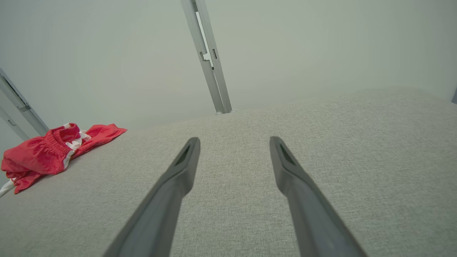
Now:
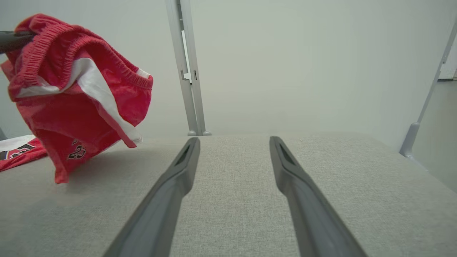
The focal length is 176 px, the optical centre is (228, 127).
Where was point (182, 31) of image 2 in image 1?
[196, 12]
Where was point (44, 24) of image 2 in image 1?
moved
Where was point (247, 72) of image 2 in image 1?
[268, 42]
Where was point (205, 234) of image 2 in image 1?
[250, 195]
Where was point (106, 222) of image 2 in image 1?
hidden
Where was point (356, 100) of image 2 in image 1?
[394, 53]
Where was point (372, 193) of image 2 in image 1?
[423, 143]
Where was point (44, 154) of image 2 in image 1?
[93, 145]
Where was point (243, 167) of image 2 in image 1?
[277, 134]
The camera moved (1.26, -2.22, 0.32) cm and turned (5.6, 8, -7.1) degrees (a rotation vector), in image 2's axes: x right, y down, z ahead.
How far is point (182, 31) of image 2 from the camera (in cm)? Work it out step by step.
Same point in image 1: (196, 12)
Lens distortion: small
Without the rotation = (196, 12) rotated by (-5.6, -8, 7.1) degrees = (186, 28)
Shift in x = 186 - 182 = 4 px, too small to triangulate
Depth ~ 63.4 cm
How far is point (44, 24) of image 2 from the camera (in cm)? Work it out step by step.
Same point in image 1: it moved, so can't triangulate
Depth ~ 18.8 cm
